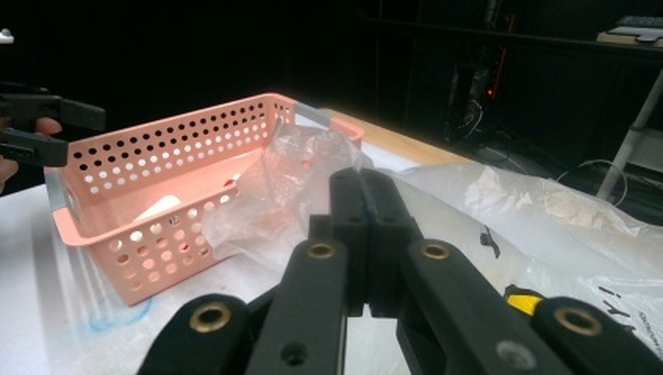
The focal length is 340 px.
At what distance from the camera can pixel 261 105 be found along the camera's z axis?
1.718 feet

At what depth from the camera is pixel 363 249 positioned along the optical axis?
0.266 ft

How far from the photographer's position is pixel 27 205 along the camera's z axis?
0.415 m

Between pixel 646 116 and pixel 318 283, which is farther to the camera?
pixel 646 116

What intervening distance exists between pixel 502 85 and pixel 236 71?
144.7cm

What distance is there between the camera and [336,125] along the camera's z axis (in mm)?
409

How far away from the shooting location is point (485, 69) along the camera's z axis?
185.3cm

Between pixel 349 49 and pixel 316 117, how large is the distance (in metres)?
1.071

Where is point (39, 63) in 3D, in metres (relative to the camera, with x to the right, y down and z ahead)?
(-0.732, -0.312, 0.850)

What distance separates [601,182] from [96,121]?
5.840ft

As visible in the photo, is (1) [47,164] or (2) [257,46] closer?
(1) [47,164]

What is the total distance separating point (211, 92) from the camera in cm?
122.8

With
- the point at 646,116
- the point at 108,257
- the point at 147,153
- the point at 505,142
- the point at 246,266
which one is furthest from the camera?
the point at 505,142

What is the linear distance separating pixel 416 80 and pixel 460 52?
512 mm

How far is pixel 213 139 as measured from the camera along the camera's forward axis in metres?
0.484

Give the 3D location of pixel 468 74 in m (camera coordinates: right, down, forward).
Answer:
(0.731, -0.602, 1.803)

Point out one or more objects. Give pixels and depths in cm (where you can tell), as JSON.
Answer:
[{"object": "basket", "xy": [141, 157], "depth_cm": 42.9}, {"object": "bag", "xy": [548, 227]}]

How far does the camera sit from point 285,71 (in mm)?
1449
